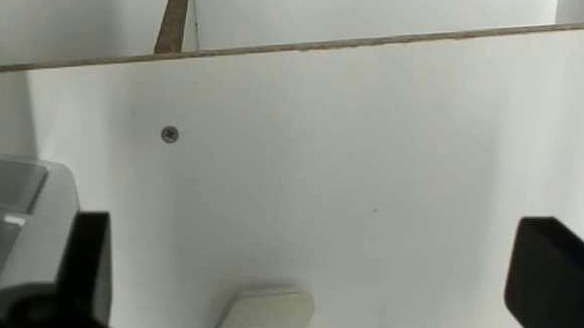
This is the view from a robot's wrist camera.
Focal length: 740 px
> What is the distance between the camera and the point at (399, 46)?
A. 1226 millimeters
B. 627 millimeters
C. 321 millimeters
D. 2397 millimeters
C. 321 millimeters
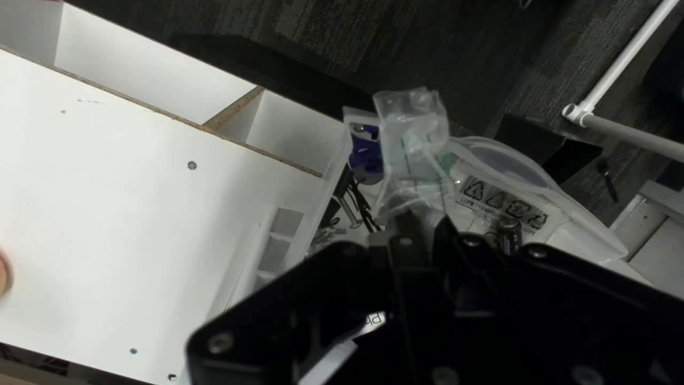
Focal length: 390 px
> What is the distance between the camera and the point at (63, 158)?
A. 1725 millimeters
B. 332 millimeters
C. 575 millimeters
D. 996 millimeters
B. 332 millimeters
